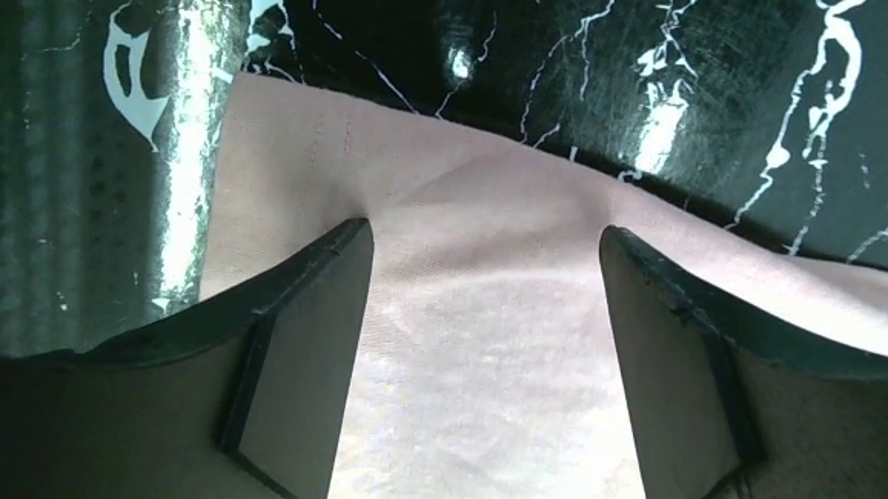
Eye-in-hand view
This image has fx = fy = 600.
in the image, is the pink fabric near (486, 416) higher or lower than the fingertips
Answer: lower
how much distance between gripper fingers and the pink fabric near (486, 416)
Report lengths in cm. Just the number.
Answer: 7.4
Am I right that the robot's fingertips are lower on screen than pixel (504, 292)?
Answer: no
